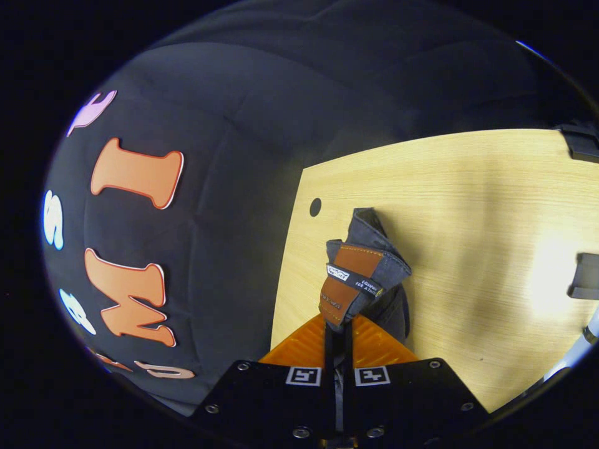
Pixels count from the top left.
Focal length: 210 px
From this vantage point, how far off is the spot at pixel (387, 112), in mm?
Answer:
561
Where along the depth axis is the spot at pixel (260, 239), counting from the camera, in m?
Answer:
0.650
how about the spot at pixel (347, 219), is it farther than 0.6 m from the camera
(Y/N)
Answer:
N
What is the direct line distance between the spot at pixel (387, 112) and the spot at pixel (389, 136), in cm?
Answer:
11.9
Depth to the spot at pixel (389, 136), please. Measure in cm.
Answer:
64.6
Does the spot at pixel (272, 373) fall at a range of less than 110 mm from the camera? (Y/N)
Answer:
Y
